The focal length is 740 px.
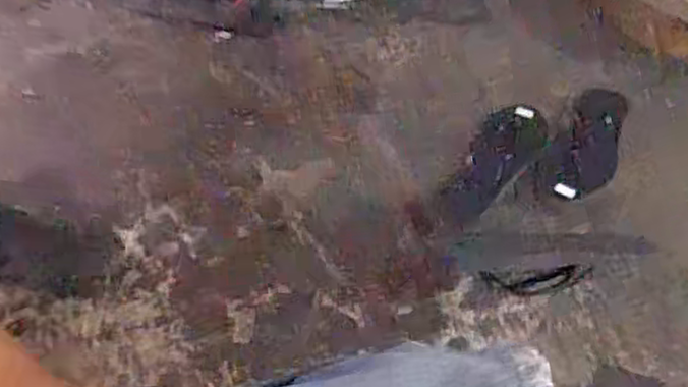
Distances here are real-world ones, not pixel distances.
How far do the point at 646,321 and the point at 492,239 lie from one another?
0.658ft

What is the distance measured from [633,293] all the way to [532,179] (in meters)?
0.20

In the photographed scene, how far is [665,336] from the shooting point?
0.74 m

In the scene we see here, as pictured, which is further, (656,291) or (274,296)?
(274,296)

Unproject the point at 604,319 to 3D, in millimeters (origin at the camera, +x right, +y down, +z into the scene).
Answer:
(280, 137, 764)

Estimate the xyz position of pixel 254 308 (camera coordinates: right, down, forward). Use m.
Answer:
(-0.090, 0.124, 0.842)

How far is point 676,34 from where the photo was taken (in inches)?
40.56

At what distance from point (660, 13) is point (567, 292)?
511 mm

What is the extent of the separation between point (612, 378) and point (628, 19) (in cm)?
57.5

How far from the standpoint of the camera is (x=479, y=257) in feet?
2.77

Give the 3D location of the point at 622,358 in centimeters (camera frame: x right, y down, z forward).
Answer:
(28.9, 17.3, 73.3)

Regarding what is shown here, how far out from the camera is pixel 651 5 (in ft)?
3.42

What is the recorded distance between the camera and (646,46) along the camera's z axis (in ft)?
3.42

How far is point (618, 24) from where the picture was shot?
1046 mm

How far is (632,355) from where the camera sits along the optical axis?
734mm

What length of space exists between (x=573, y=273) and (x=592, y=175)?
0.15m

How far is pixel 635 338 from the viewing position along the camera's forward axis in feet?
2.44

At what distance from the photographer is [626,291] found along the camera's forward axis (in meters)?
0.77

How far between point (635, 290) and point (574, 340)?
0.308 feet
